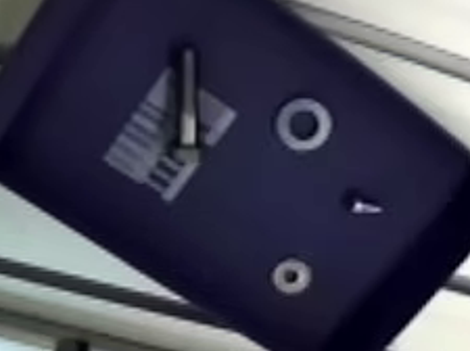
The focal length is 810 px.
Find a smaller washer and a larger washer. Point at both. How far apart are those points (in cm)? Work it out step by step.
Smaller washer: pixel (293, 276), depth ≈ 36.8 cm
Larger washer: pixel (303, 124), depth ≈ 33.7 cm
Offset across the image ≈ 6.6 cm
Depth offset = 36.8 - 33.7 = 3.1 cm
Total distance = √(offset across the image² + depth offset²) = √(6.6² + 3.1²) = 7.3 cm
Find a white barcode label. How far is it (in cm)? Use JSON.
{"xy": [145, 166], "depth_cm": 34.8}
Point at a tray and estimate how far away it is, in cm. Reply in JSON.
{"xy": [216, 228], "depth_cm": 35.9}
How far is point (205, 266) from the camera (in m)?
0.37
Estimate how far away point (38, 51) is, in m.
0.30
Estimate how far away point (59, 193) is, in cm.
35.4
